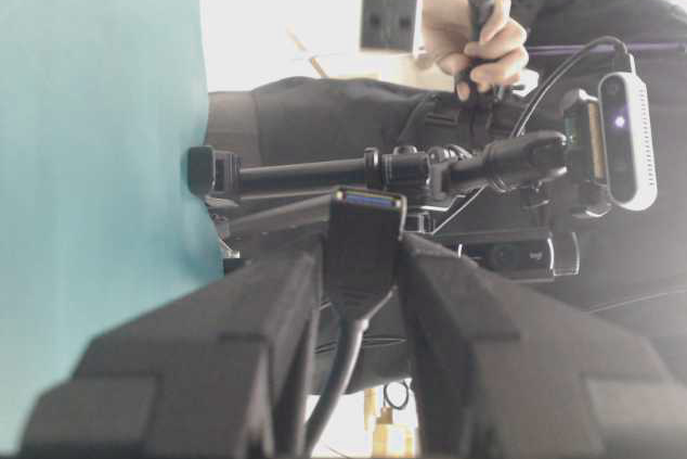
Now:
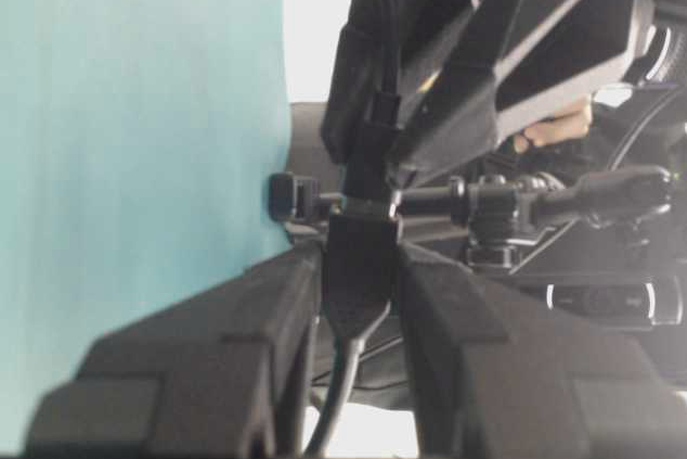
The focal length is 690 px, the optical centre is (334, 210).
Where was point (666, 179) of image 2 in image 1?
[563, 143]
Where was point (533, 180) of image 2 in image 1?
[444, 151]
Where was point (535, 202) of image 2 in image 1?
[447, 171]
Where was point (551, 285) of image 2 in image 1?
[460, 244]
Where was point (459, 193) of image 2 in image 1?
[374, 163]
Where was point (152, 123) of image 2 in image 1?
[66, 93]
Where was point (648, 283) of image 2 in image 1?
[548, 238]
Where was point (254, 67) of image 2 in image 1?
[168, 42]
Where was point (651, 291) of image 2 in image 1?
[551, 245]
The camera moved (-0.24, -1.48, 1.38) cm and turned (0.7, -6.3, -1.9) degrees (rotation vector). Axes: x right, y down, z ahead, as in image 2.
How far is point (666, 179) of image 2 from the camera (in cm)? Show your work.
In image 1: (563, 143)
Lens distortion: small
Without the rotation = (563, 143) rotated by (-0.7, 6.3, 1.9) degrees = (653, 158)
Shift in y = 158 - 179 = -21 px
Pixels from centre = 158 - 210 = -52 px
Depth = (focal length * move down - pixels from centre * move ahead) / shift = (690 * (-1.48) - (-52) * 1.38) / (-21) = (-1021.2 - (-71.76)) / (-21) = -949.44 / (-21) = 45.2 cm
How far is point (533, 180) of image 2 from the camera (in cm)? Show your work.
In image 1: (444, 151)
Lens distortion: small
Without the rotation = (444, 151) rotated by (-0.7, 6.3, 1.9) degrees = (525, 163)
Shift in y = 163 - 180 = -17 px
Pixels from centre = 163 - 210 = -47 px
Depth = (focal length * move down - pixels from centre * move ahead) / shift = (690 * (-1.48) - (-47) * 1.38) / (-17) = (-1021.2 - (-64.86)) / (-17) = -956.34 / (-17) = 56.3 cm
